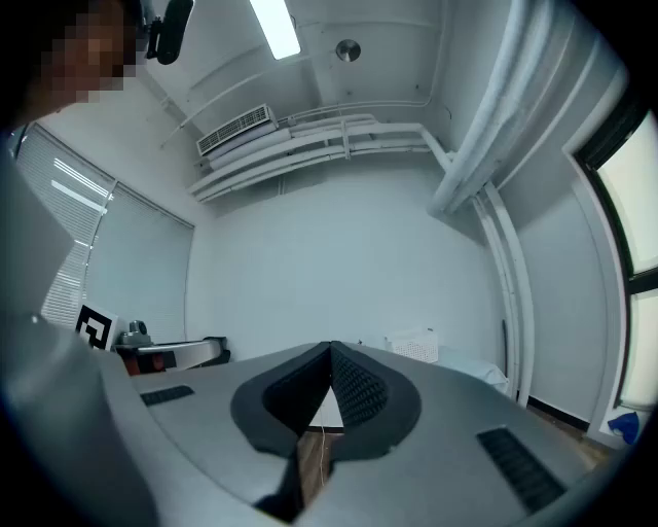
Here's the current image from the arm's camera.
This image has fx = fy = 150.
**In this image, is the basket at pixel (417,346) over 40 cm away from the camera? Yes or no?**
Yes

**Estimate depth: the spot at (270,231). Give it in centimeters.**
Around 173 cm

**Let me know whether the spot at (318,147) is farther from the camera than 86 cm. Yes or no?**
Yes

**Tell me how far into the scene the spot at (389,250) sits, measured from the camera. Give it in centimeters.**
Around 143 cm

